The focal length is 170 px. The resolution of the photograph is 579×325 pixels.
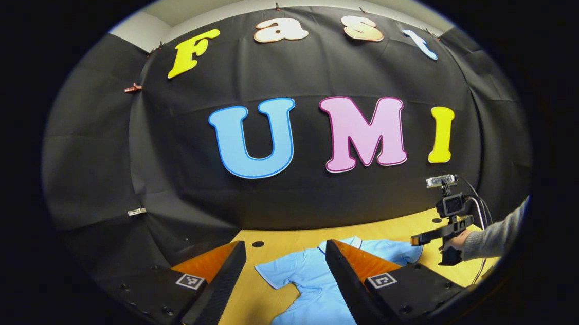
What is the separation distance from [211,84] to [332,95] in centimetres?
49.0

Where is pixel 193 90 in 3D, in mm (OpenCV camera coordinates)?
(-411, -364, 561)

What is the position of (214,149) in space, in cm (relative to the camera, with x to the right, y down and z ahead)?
(-29.2, -5.9, 59.5)

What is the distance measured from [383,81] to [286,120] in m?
0.444

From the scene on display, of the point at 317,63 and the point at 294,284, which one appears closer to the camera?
the point at 294,284

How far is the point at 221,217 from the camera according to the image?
694mm

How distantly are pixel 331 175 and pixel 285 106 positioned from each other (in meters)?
0.335

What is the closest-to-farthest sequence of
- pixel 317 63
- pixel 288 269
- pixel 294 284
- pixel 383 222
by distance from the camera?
pixel 294 284, pixel 288 269, pixel 317 63, pixel 383 222

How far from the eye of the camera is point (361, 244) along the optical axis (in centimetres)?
51.4

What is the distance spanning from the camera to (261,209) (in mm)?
663

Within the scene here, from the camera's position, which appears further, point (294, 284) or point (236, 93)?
point (236, 93)

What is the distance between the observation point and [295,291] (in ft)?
1.066

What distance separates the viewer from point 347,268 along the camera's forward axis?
85 mm

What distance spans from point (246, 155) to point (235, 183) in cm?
13.8

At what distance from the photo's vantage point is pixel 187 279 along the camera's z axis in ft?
0.184

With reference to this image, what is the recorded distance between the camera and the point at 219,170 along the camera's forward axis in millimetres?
610

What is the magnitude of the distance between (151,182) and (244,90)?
0.628 meters

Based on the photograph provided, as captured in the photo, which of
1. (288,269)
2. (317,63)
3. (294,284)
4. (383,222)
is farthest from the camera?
(383,222)

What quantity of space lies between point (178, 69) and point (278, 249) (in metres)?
1.043

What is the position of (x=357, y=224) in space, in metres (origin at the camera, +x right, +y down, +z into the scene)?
(0.320, 0.325, 0.669)

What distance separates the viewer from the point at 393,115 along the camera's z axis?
520 mm

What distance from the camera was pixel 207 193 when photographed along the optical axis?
0.634 metres

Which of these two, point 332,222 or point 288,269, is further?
point 332,222
